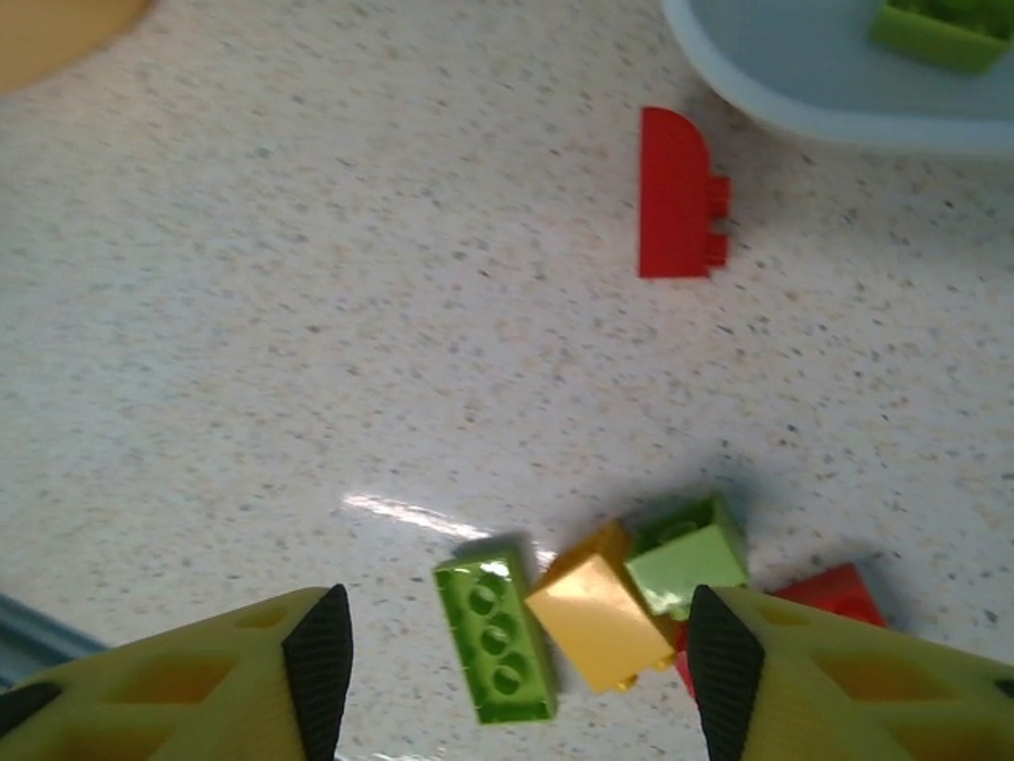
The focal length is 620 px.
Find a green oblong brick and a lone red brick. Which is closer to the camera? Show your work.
Green oblong brick: at (496, 639), depth ~ 23.4 cm
Lone red brick: at (682, 195), depth ~ 17.1 cm
Depths: 17.1 < 23.4
Closer: lone red brick
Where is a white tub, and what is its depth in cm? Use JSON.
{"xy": [792, 119], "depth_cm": 12.9}
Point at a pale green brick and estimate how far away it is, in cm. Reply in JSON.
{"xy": [686, 555], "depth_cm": 18.4}
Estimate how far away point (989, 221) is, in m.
0.174
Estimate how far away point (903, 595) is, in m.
0.194
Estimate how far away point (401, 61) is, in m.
0.226
